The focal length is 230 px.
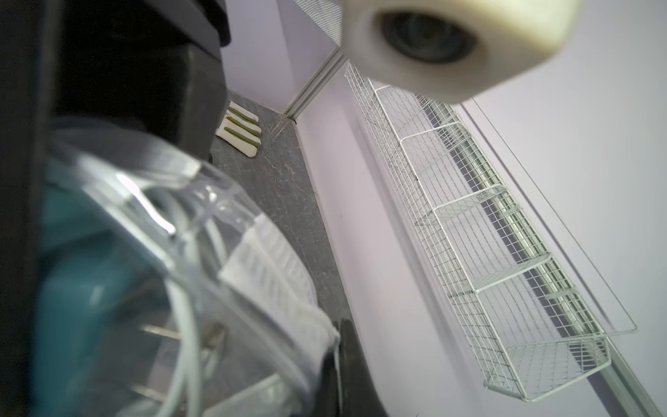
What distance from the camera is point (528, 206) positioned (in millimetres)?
380

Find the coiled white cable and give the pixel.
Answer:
(188, 325)

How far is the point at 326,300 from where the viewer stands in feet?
1.719

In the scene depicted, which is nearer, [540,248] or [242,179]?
[540,248]

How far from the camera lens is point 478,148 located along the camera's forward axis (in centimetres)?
43.1

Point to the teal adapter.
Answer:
[83, 289]

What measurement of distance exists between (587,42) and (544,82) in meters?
0.069

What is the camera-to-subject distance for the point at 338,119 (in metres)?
0.697

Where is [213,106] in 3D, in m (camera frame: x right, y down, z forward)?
(-0.036, -0.026, 0.069)

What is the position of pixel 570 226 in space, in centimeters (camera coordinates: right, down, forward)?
(34.8, 3.3, 34.5)

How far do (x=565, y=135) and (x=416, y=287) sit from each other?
35.1 centimetres

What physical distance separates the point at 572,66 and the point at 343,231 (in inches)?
20.42

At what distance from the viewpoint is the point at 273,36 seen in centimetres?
59.1

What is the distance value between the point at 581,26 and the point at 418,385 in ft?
2.104

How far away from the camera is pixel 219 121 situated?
7.3cm

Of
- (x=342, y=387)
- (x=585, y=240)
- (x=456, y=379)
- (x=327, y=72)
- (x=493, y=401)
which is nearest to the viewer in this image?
(x=342, y=387)

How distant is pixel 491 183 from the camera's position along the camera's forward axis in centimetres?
41.7

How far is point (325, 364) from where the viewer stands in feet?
0.229

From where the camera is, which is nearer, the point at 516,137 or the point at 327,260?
the point at 516,137
